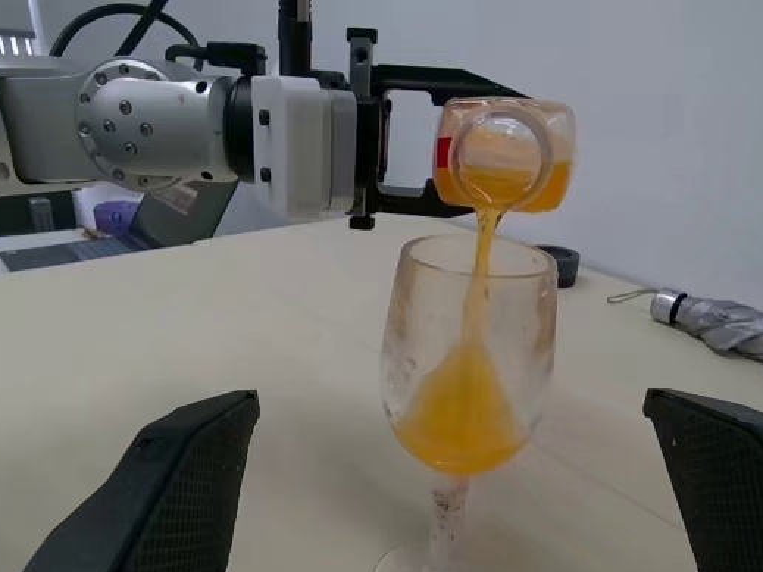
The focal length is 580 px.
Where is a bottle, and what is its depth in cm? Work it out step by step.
Pixel: (504, 150)
Edges: (435, 149), (573, 159)
Span in pixels = sqrt((573 - 435)^2 + (159 - 149)^2) = 138 px
Physical span: about 5.2 cm
Distance = focal length * physical span / span in pixels = 580 * 5.2 / 138 = 21.9 cm
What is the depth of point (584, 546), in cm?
32.3
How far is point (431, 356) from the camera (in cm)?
21.1
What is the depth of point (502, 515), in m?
0.341
